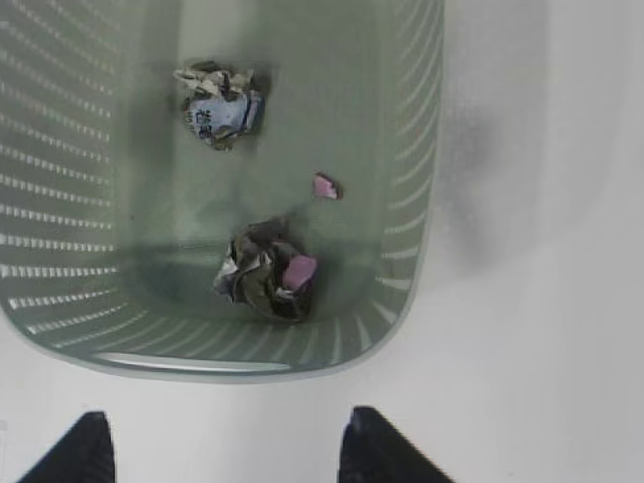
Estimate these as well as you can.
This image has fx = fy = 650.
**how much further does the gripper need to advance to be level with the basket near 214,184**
That'd be 0.199 m.

